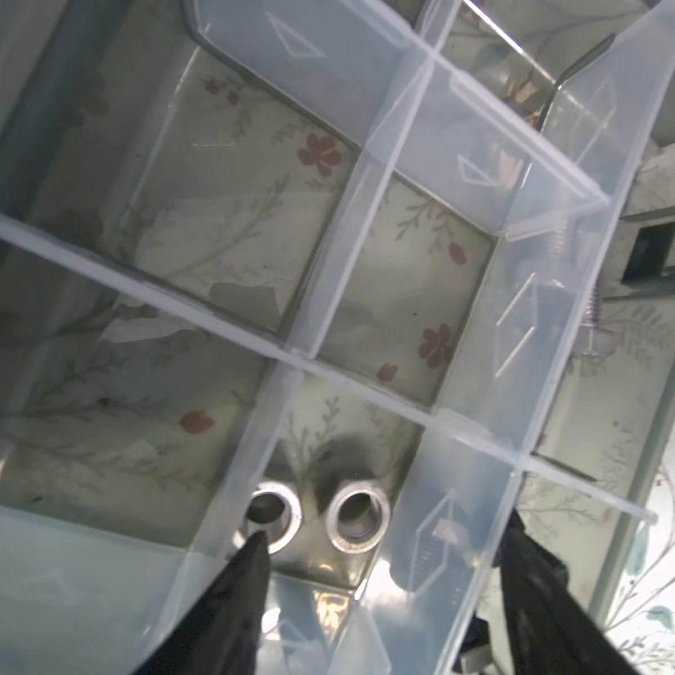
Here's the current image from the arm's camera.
The lateral move that lines the hand up with the silver nut seen at (x=276, y=516) is 3.6 centimetres to the left.
The distance between the lens and the silver nut seen at (x=276, y=516) is 13.0 centimetres.
